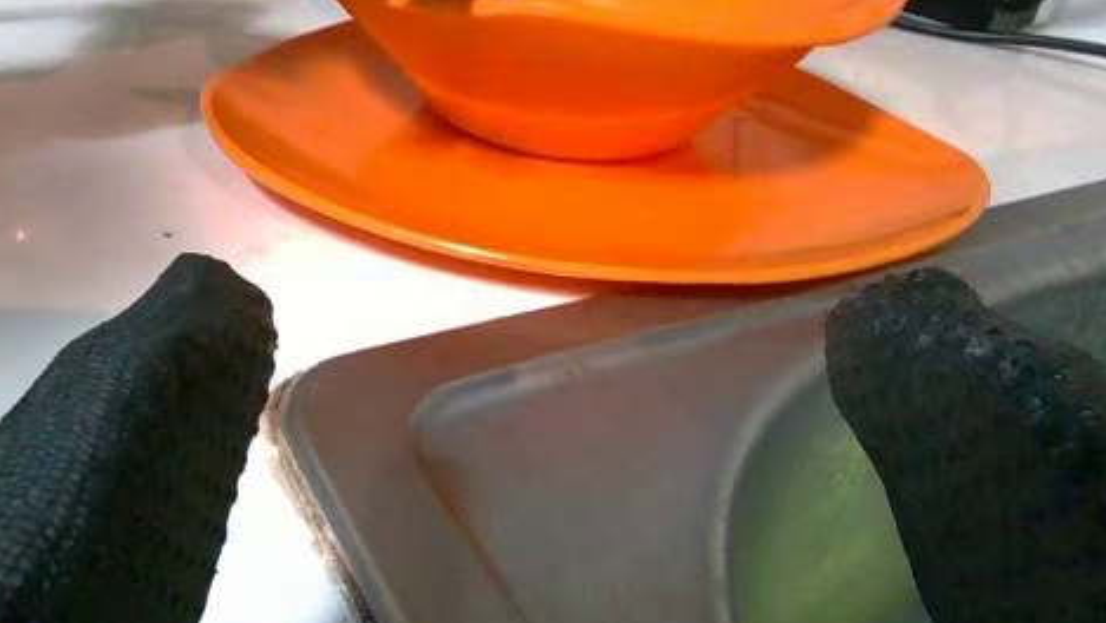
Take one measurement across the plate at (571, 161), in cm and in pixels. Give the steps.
Actual size ≈ 21.9 cm
Endpoints: (208, 124), (984, 205)
Apparent size = √((984 - 208)² + (205 - 124)²) = 780 px
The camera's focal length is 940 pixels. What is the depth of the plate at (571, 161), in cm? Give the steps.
Distance = focal length × actual size / apparent size = 940 × 21.9 / 780 = 26.4 cm
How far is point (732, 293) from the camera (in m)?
0.24
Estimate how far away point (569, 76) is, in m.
0.24
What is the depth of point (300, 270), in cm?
23.5
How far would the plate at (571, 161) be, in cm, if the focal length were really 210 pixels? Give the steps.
Distance = focal length × actual size / apparent size = 210 × 21.9 / 780 = 5.9 cm
